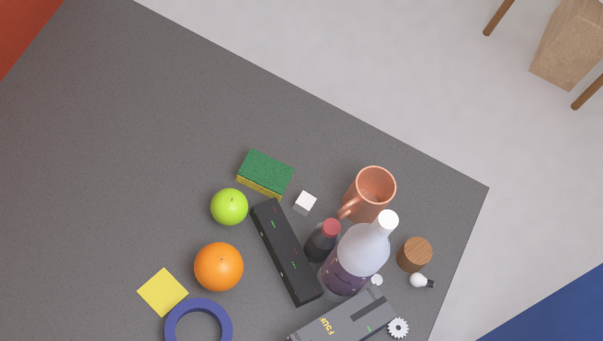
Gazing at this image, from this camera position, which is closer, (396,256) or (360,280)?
(360,280)

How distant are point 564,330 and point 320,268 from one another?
0.56m

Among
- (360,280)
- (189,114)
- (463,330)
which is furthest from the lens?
(463,330)

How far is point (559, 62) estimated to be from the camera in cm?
277.8

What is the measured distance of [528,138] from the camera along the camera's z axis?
9.080 feet

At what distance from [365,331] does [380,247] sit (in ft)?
0.54

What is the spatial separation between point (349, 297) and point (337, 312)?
0.09 metres

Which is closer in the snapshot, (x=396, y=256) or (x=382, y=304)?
(x=382, y=304)

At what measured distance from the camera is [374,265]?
1312 mm

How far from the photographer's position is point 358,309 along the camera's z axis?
1.39 meters

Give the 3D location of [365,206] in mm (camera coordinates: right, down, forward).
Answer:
(110, 61, 1478)

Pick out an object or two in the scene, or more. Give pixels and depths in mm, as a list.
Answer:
- block (304,203): 1514 mm
- gear (400,327): 1473 mm

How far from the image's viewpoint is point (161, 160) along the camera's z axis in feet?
4.99

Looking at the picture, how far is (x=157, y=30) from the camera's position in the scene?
1629mm

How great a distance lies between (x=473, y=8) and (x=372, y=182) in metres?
1.57

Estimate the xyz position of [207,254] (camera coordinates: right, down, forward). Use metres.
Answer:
(-0.152, 0.136, 1.397)

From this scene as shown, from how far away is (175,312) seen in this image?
4.570 ft

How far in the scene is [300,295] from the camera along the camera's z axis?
4.712ft
